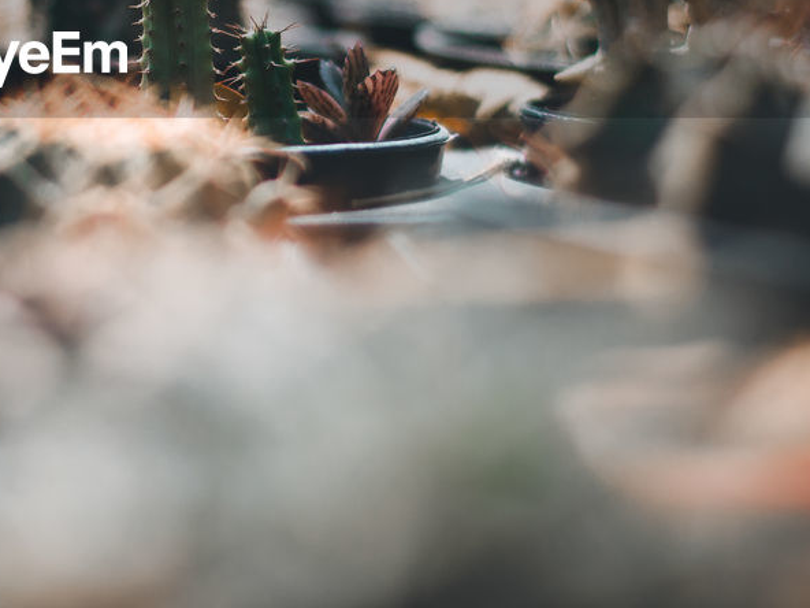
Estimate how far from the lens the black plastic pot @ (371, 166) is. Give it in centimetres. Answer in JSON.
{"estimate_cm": 38.7}
